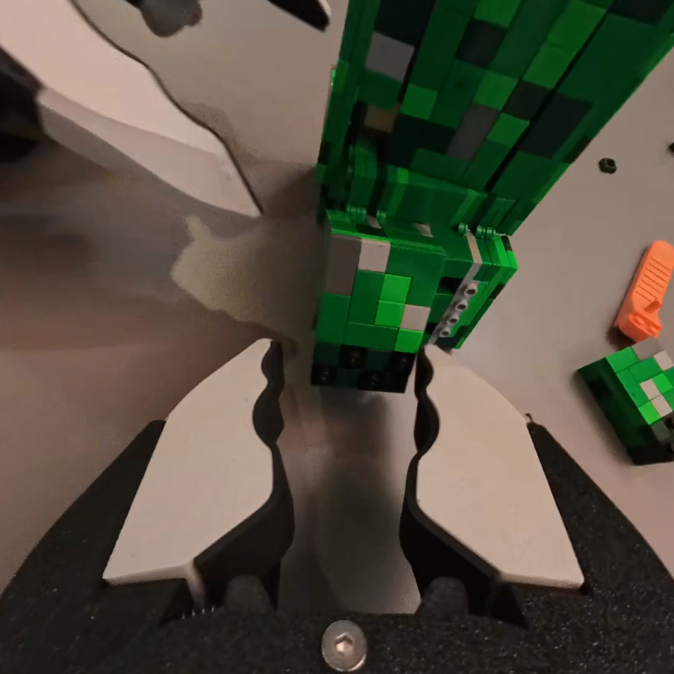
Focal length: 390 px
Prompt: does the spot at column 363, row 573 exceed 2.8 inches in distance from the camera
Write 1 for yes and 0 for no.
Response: 1

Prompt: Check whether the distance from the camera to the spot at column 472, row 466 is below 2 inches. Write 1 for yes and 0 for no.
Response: 0

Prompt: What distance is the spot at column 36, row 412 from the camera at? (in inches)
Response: 5.4 inches.

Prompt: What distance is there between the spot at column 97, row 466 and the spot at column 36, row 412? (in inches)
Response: 1.1 inches.

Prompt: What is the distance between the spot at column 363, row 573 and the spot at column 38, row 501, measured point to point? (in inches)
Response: 4.4 inches.

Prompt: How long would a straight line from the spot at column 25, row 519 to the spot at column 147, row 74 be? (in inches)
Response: 5.4 inches.

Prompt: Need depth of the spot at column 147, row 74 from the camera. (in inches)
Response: 4.3 inches.

